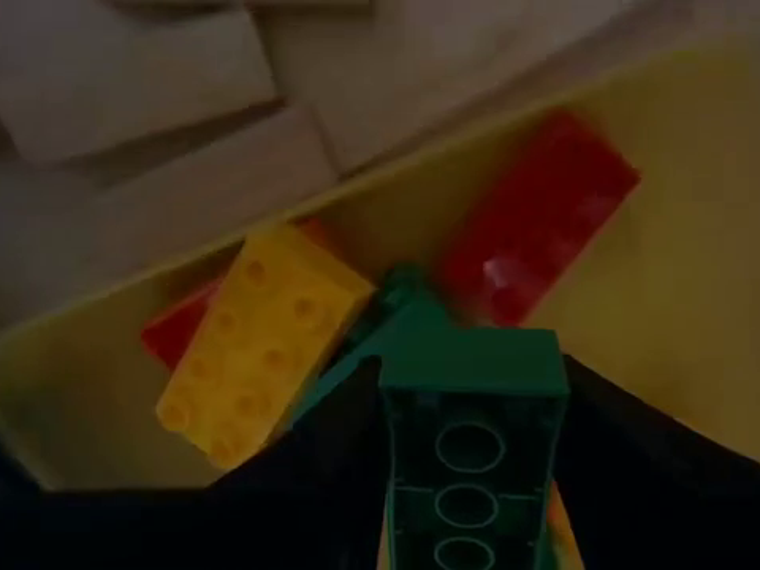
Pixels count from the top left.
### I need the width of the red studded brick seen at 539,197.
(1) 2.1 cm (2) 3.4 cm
2

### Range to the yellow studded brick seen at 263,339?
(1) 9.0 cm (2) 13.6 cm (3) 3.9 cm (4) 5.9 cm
2

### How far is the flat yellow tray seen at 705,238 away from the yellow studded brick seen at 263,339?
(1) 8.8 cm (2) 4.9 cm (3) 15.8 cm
3

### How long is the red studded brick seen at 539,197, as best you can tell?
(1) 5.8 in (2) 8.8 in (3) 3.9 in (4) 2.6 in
4

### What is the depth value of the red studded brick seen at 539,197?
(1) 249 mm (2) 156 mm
2

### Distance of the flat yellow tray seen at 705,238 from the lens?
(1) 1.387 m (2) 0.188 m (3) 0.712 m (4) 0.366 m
2

